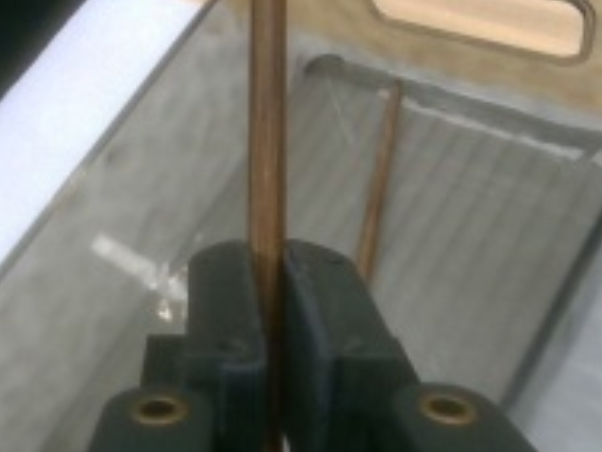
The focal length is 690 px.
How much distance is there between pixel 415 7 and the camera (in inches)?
10.88

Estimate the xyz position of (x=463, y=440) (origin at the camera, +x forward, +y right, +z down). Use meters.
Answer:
(0.068, 0.015, 0.020)

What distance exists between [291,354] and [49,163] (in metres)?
0.282

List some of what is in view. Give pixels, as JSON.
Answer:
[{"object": "brown chopstick", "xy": [265, 106]}]

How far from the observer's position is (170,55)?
0.243 meters

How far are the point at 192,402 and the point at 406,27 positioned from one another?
242mm

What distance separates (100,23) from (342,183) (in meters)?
0.187

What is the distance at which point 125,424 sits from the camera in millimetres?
66

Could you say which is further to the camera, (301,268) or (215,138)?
(215,138)

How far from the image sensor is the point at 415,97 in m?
0.302

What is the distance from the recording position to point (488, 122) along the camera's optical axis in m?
0.289

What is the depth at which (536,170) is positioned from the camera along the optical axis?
0.274 m

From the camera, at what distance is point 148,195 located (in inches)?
10.41

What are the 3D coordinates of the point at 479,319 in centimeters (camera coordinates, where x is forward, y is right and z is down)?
(25.0, 6.1, 3.3)

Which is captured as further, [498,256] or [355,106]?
[355,106]

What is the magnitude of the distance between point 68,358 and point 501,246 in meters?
0.168

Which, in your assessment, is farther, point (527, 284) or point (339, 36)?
point (339, 36)

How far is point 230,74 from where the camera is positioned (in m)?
0.278
